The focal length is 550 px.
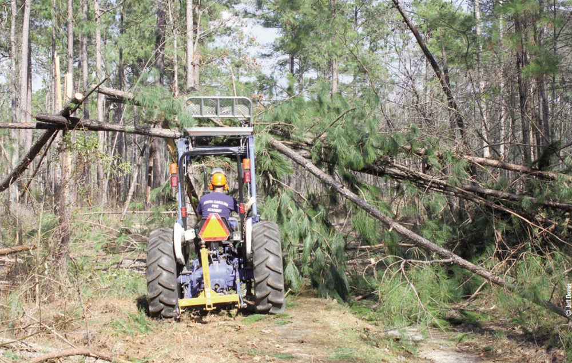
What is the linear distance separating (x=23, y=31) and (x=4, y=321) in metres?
15.5

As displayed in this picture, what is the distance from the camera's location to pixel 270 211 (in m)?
7.17

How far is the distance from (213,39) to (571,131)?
38.9 ft

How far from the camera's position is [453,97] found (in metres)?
8.96

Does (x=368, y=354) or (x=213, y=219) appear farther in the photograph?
(x=213, y=219)

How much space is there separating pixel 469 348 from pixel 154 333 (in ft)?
9.50

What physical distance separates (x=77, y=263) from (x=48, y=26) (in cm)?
1954

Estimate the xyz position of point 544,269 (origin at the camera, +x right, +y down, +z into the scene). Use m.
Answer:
(2.78, 0.95, 5.90)

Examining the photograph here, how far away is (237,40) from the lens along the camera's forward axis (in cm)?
1817

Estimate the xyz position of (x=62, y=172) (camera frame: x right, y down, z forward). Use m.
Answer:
(-2.50, -0.10, 6.14)

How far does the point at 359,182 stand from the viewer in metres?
7.15

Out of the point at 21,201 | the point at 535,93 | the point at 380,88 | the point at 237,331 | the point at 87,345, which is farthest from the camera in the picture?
the point at 380,88

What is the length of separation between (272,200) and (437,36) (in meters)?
5.85

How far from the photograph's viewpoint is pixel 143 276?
734 centimetres

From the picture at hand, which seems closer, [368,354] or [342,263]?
[368,354]

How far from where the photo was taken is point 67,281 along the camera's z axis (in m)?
5.55

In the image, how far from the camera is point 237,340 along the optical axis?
4.95 metres

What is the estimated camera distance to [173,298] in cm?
561

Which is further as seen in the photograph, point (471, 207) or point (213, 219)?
point (471, 207)

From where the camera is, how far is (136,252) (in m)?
7.80

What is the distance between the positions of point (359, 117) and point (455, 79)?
12.2 ft

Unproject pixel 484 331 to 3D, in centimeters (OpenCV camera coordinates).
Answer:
(192, 145, 530)

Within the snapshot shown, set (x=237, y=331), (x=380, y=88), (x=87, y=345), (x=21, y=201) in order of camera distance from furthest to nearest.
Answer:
1. (x=380, y=88)
2. (x=21, y=201)
3. (x=237, y=331)
4. (x=87, y=345)
